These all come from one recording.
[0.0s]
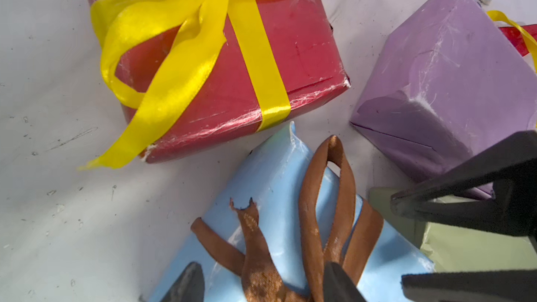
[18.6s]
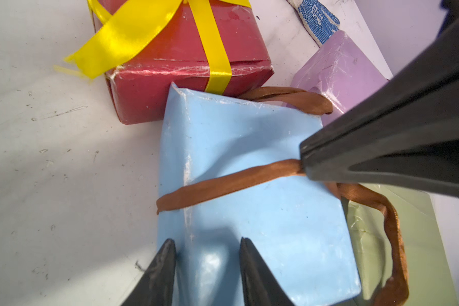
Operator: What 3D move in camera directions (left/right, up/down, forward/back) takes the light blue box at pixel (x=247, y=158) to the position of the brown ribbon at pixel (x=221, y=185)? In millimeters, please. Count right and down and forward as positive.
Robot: [-19, 13, -19]
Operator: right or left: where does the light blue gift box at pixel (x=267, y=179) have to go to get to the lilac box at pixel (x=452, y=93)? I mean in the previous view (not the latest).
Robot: right
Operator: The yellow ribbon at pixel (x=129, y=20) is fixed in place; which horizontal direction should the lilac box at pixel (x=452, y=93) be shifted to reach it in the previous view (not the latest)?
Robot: left
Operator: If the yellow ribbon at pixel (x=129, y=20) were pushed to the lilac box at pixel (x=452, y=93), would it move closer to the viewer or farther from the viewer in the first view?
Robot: farther
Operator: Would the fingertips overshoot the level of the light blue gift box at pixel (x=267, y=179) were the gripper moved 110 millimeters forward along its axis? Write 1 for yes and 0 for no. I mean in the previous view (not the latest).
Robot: 1
